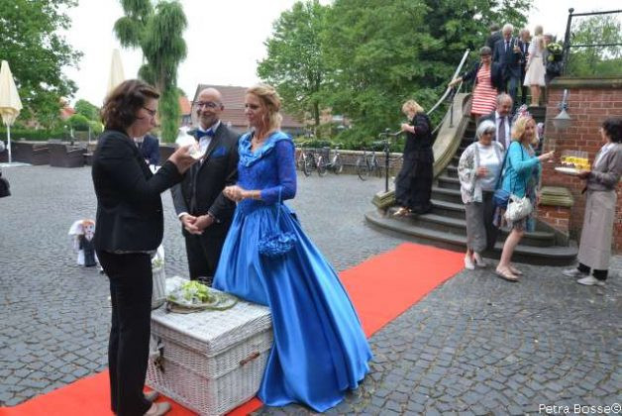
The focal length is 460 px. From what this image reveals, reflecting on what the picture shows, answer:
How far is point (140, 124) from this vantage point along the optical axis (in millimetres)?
2174

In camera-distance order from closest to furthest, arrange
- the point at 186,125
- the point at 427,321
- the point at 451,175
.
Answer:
the point at 186,125 → the point at 427,321 → the point at 451,175

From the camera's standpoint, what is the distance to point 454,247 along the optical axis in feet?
21.2

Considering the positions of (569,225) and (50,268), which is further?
(569,225)

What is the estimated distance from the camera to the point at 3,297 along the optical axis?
442cm

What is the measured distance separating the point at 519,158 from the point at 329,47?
52.4 feet

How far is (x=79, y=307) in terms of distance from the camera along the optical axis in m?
4.19

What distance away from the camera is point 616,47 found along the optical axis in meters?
6.82

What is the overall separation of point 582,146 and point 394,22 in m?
12.1

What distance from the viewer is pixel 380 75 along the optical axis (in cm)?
1805

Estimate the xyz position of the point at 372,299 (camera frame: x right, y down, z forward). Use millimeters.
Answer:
(611, 904, 4535)

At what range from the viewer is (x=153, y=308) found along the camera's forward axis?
2680mm

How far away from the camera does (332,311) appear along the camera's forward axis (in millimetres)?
2758

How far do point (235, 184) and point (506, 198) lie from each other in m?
3.39

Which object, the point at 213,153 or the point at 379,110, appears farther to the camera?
the point at 379,110

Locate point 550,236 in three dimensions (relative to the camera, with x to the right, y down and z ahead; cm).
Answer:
(313, 37, 600)

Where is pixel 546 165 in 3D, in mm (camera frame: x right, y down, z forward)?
(3389, -607, 6621)

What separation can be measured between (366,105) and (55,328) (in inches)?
609

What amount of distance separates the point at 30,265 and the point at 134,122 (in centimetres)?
428

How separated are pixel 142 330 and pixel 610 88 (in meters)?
6.65

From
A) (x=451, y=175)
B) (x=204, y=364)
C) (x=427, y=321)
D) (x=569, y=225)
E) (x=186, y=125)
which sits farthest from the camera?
(x=451, y=175)

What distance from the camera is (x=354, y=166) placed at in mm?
16719

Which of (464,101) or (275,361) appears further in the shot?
(464,101)
